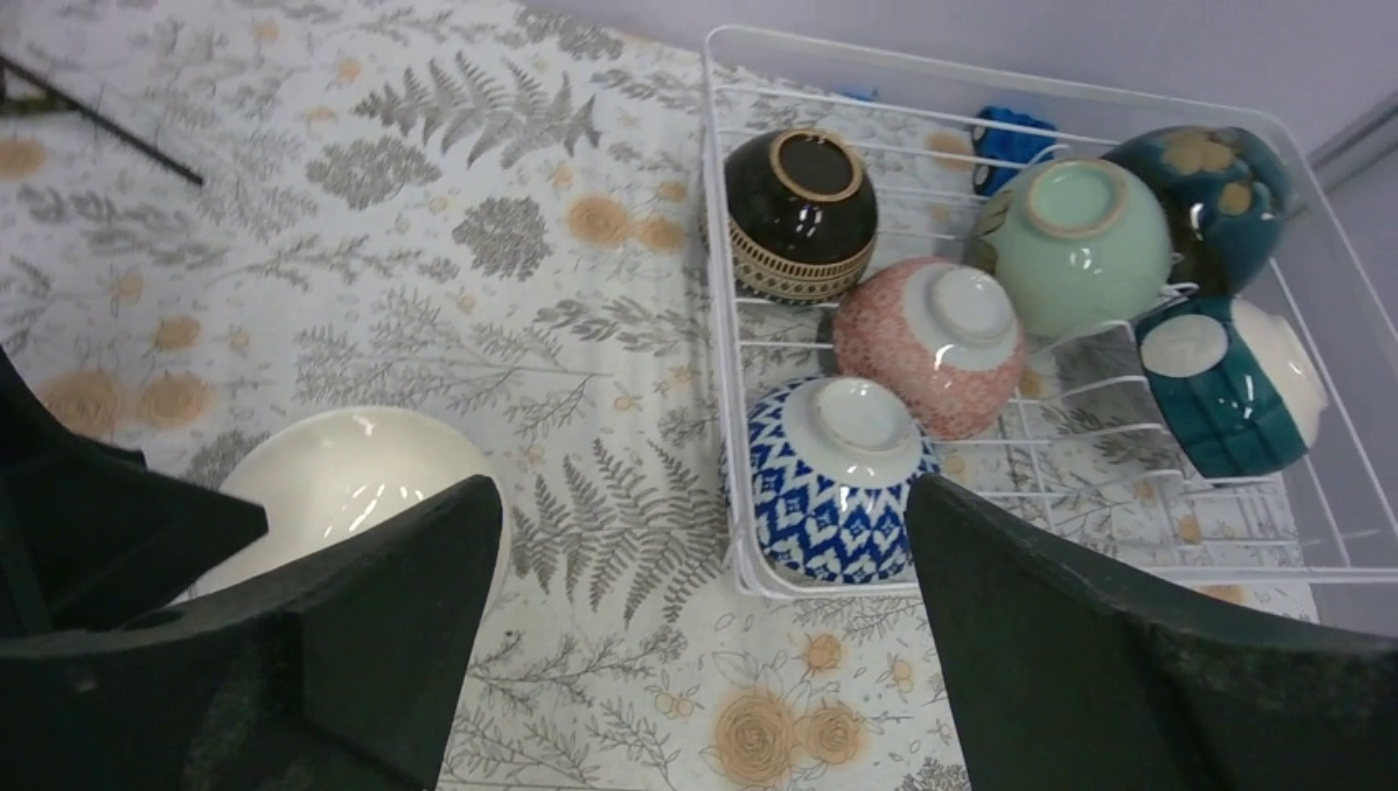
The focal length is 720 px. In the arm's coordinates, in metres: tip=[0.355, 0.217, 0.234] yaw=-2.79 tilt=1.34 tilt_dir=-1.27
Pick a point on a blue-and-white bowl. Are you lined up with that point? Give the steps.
Blue-and-white bowl: at (836, 440)
Where the gripper would land if lowered vertically: (607, 641)
Offset right in the picture ≈ 0.091 m
Offset up in the picture ≈ 0.079 m
Picture right, in the arm's axes = (cos(yaw), sin(yaw)) = (cos(-2.79), sin(-2.79)) = (-0.939, -0.344)
Picture up, in the arm's axes = (-sin(yaw), cos(yaw)) = (0.344, -0.939)
Move = offset right × picture right + offset up × picture up = 0.091 × (-0.939, -0.344) + 0.079 × (0.344, -0.939) = (-0.058, -0.105) m
Goal = tip + move = (0.355, 0.217) + (-0.058, -0.105) = (0.297, 0.112) m
Length of the move = √((-0.058)² + (-0.105)²) = 0.120 m
Lined up (within 0.02 m)? 0.120 ≥ 0.02, so no
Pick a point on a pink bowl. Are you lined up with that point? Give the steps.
Pink bowl: at (928, 333)
Where the gripper would land if lowered vertically: (607, 641)
Offset right in the picture ≈ 0.156 m
Offset up in the picture ≈ 0.154 m
Picture right, in the arm's axes = (cos(yaw), sin(yaw)) = (cos(-2.79), sin(-2.79)) = (-0.939, -0.344)
Picture up, in the arm's axes = (-sin(yaw), cos(yaw)) = (0.344, -0.939)
Move = offset right × picture right + offset up × picture up = 0.156 × (-0.939, -0.344) + 0.154 × (0.344, -0.939) = (-0.094, -0.198) m
Goal = tip + move = (0.355, 0.217) + (-0.094, -0.198) = (0.261, 0.019) m
Length of the move = √((-0.094)² + (-0.198)²) = 0.219 m
Lined up (within 0.02 m)? 0.219 ≥ 0.02, so no
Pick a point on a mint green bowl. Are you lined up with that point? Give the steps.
Mint green bowl: at (1070, 238)
Where the gripper would land if lowered vertically: (607, 641)
Offset right in the picture ≈ 0.235 m
Offset up in the picture ≈ 0.208 m
Picture right, in the arm's axes = (cos(yaw), sin(yaw)) = (cos(-2.79), sin(-2.79)) = (-0.939, -0.344)
Picture up, in the arm's axes = (-sin(yaw), cos(yaw)) = (0.344, -0.939)
Move = offset right × picture right + offset up × picture up = 0.235 × (-0.939, -0.344) + 0.208 × (0.344, -0.939) = (-0.149, -0.276) m
Goal = tip + move = (0.355, 0.217) + (-0.149, -0.276) = (0.206, -0.059) m
Length of the move = √((-0.149)² + (-0.276)²) = 0.314 m
Lined up (within 0.02 m)? 0.314 ≥ 0.02, so no
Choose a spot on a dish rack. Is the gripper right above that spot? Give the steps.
Dish rack: at (1148, 477)
Where the gripper would land if lowered vertically: (607, 641)
Offset right in the picture ≈ 0.351 m
Offset up in the picture ≈ 0.115 m
Picture right, in the arm's axes = (cos(yaw), sin(yaw)) = (cos(-2.79), sin(-2.79)) = (-0.939, -0.344)
Picture up, in the arm's axes = (-sin(yaw), cos(yaw)) = (0.344, -0.939)
Move = offset right × picture right + offset up × picture up = 0.351 × (-0.939, -0.344) + 0.115 × (0.344, -0.939) = (-0.290, -0.229) m
Goal = tip + move = (0.355, 0.217) + (-0.290, -0.229) = (0.065, -0.012) m
Length of the move = √((-0.290)² + (-0.229)²) = 0.370 m
Lined up (within 0.02 m)? 0.370 ≥ 0.02, so no
